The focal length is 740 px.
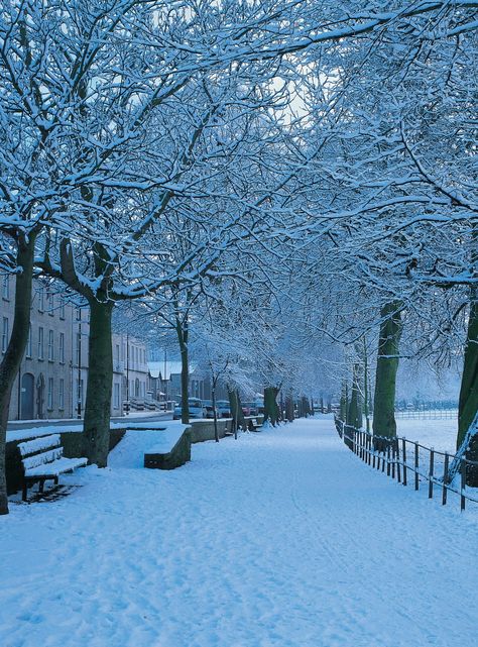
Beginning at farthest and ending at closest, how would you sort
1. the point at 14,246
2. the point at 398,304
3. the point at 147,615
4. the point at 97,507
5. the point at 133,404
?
the point at 133,404, the point at 398,304, the point at 14,246, the point at 97,507, the point at 147,615

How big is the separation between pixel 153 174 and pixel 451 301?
20.5 ft

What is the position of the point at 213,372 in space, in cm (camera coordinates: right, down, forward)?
(-108, 208, 3128)

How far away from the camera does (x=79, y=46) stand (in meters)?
10.5

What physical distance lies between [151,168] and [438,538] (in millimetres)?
8900

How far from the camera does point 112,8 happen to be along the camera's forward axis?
868 centimetres

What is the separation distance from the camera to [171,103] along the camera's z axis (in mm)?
11812

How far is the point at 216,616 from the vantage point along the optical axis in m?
5.89

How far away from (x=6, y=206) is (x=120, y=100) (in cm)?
413

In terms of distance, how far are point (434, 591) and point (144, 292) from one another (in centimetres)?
925

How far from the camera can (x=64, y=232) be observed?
32.2ft

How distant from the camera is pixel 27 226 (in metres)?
8.55

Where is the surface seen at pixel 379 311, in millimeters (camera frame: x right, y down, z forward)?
(3743, -322, 19812)

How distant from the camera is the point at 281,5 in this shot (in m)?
8.79

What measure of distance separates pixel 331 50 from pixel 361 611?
11264 mm

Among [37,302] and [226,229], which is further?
[37,302]

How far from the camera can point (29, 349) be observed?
4488 cm

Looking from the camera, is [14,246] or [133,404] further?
[133,404]

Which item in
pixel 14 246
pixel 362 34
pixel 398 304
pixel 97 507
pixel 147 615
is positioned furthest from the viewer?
pixel 398 304

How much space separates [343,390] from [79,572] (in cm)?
4411

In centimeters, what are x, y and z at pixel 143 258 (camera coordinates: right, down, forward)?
(-150, -102, 1173)

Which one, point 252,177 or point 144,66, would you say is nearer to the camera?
point 144,66

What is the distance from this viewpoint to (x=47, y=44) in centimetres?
966
